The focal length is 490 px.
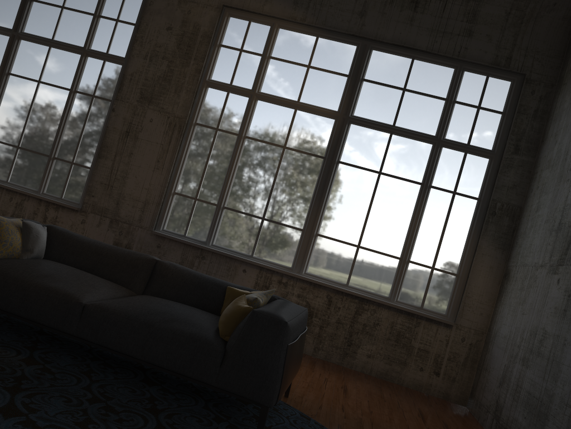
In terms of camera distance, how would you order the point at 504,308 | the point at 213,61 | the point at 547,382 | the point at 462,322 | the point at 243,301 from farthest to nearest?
the point at 213,61, the point at 462,322, the point at 504,308, the point at 547,382, the point at 243,301

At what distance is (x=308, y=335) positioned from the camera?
657 cm

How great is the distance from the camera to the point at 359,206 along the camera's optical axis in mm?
6683

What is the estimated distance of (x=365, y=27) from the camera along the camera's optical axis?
6.78 meters

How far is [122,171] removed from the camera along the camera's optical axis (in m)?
7.09

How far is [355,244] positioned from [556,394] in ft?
10.3

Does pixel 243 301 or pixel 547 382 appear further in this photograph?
pixel 547 382

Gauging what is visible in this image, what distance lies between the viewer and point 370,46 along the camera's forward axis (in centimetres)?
680

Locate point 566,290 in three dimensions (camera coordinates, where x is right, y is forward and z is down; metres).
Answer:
(2.50, 4.40, 0.54)

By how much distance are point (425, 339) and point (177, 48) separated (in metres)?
5.29

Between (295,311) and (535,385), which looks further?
(535,385)

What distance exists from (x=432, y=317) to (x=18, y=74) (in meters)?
6.97

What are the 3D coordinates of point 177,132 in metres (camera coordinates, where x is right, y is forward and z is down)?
(-1.53, 7.02, -1.39)

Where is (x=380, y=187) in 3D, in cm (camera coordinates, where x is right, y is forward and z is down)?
(128, 667, -57)

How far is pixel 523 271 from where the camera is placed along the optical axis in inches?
222

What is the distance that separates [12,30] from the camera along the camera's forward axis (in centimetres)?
752

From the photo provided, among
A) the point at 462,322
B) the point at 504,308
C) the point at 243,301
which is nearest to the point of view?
the point at 243,301

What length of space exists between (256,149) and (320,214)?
4.23ft

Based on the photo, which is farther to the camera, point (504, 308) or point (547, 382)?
point (504, 308)

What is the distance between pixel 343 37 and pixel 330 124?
1226 mm

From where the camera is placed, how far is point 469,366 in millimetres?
6282

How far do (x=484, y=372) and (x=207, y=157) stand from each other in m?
4.56

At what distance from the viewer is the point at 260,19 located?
23.0 ft
